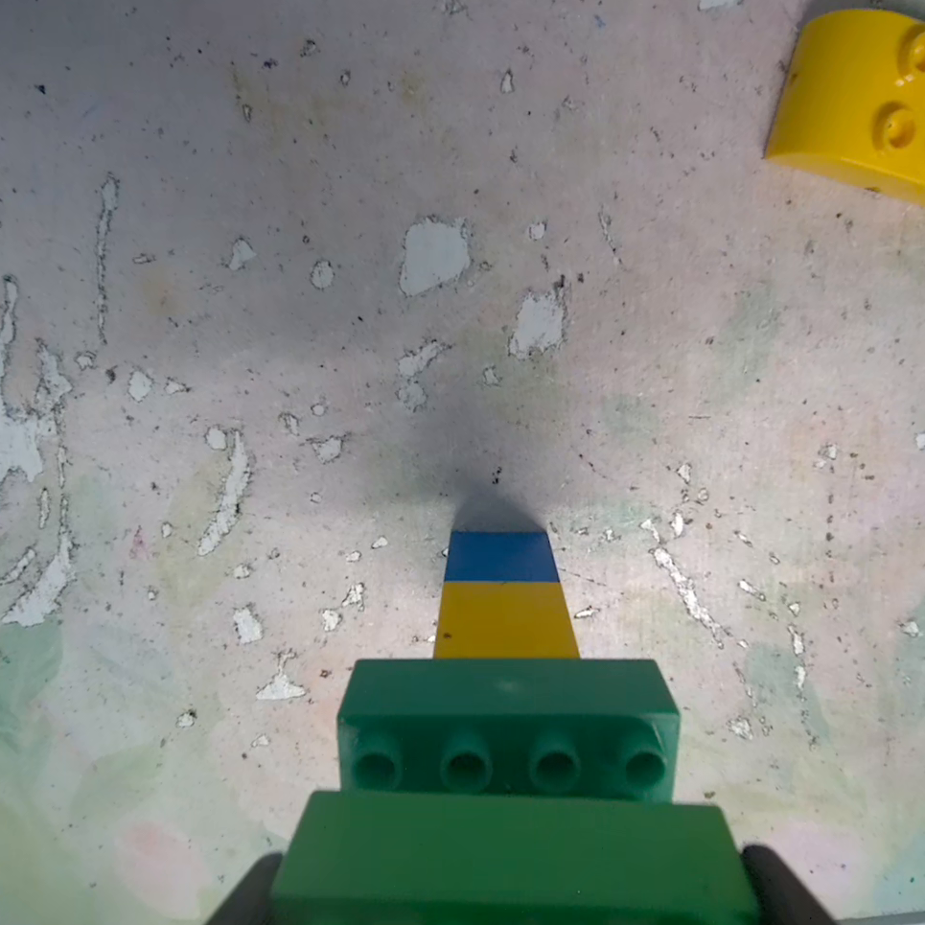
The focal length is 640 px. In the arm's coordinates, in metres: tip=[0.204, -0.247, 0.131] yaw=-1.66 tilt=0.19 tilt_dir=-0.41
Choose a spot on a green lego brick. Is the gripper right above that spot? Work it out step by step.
Green lego brick: pixel (516, 913)
Going straight down, the gripper lands at: (491, 548)
Error right in the picture ≈ -0.001 m
Error up in the picture ≈ 0.015 m, ignoring height (the point only appears below the landing spot because of the viewpoint)
Picture right, in the arm's axes = (cos(yaw), sin(yaw)) = (cos(-1.66), sin(-1.66)) = (-0.089, -0.996)
Picture up, in the arm's axes = (-sin(yaw), cos(yaw)) = (0.996, -0.089)
Move = error right * picture right + error up * picture up = -0.001 * (-0.089, -0.996) + 0.015 * (0.996, -0.089) = (0.015, 0.000) m
New position = tip + move = (0.204, -0.247) + (0.015, 0.000) = (0.219, -0.247) m
Distance to move = sqrt(0.015^2 + 0.000^2) = 0.015 m
Lined up (within 0.02 m)? 0.015 < 0.02, so yes
